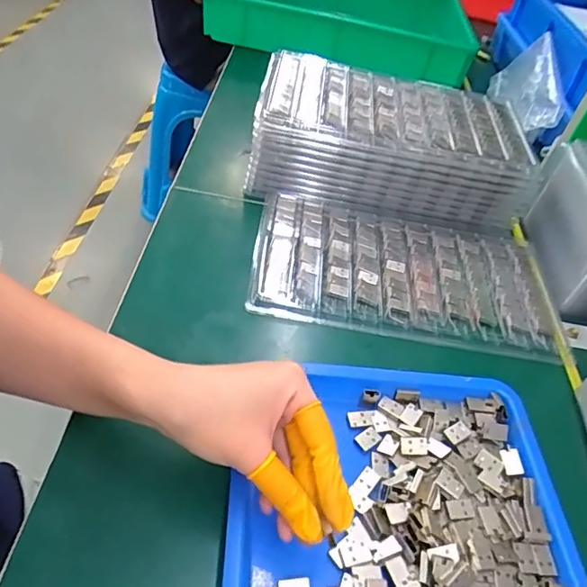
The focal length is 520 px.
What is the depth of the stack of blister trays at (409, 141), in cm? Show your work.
Endpoints: (252, 121), (538, 166)
True span ~ 33.2 cm
Span in pixels = sqrt((538 - 252)**2 + (166 - 121)**2) = 290 px
Distance from the camera = focal length * true span / span in pixels = 520 * 33.2 / 290 = 59.5 cm
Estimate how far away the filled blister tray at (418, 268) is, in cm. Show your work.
Endpoints: (251, 262), (547, 313)
True span ~ 29.5 cm
Span in pixels = sqrt((547 - 251)**2 + (313 - 262)**2) = 300 px
Distance from the camera = focal length * true span / span in pixels = 520 * 29.5 / 300 = 51.1 cm
